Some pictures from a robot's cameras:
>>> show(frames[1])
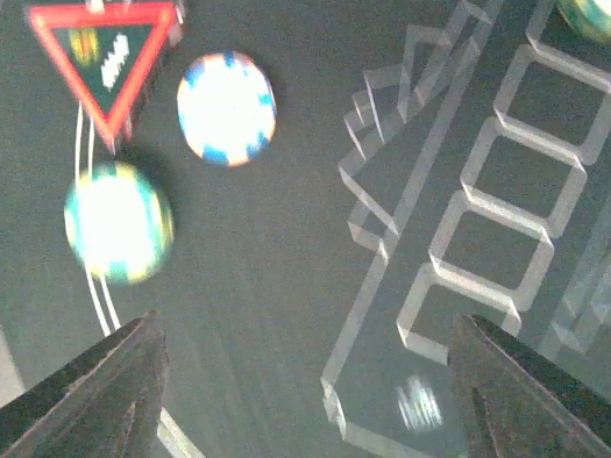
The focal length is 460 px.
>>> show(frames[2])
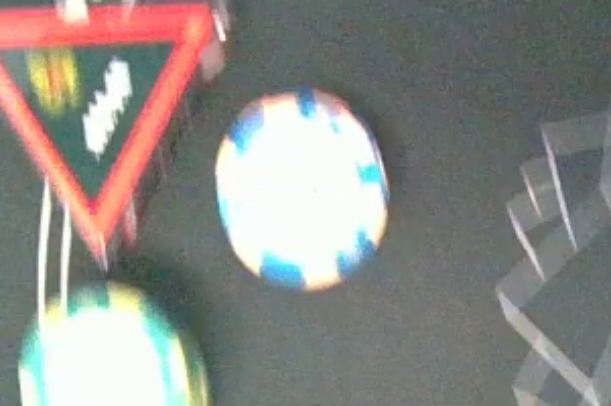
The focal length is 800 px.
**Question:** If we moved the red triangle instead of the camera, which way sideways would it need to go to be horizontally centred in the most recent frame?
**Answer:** right

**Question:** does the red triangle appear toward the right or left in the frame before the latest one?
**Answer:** left

